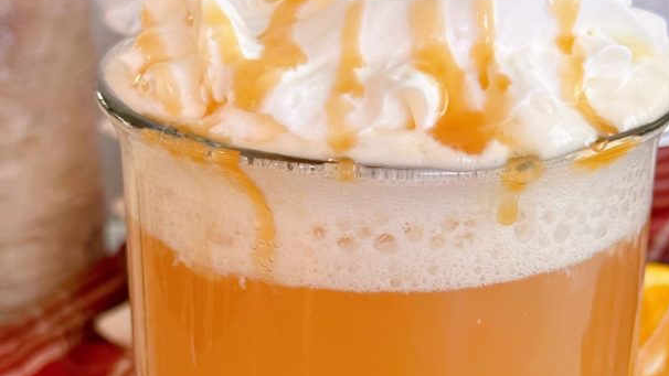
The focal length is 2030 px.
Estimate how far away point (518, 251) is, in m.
0.326
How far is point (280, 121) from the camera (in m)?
0.312
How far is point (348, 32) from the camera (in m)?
0.319
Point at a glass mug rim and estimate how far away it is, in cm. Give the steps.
Location: (364, 170)
Opposite edges: (102, 106), (654, 133)
Span in pixels = √((654 − 102)² + (133 − 106)²) = 553 px
Real span ≈ 8.6 cm
Depth = focal length × real span / span in pixels = 2030 × 8.6 / 553 = 31.6 cm
